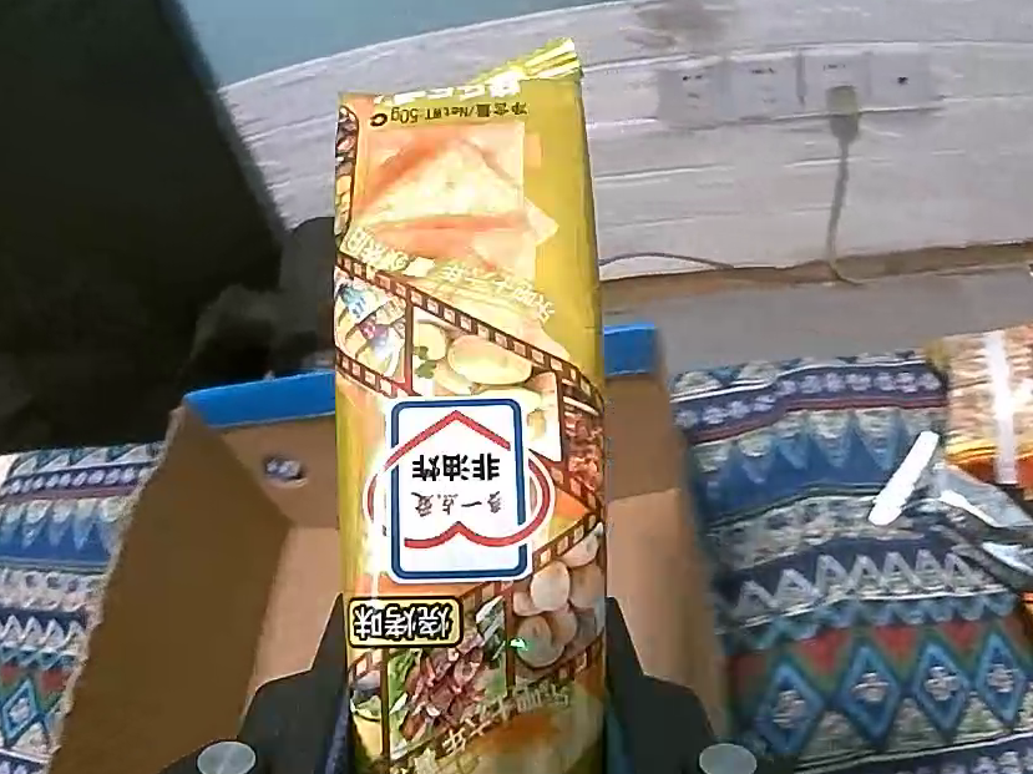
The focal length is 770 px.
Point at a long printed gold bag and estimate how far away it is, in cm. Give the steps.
Pixel: (471, 391)
Edge pixels: (348, 623), (604, 620)
Apparent size = √((604 − 348)² + (623 − 620)²) = 256 px
True size ≈ 3.2 cm
Distance from the camera = focal length × true size ÷ apparent size = 770 × 3.2 ÷ 256 = 9.6 cm
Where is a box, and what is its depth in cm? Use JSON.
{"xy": [222, 582], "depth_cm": 35.7}
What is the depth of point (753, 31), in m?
0.726
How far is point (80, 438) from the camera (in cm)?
61.6
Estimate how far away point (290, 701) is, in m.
0.090
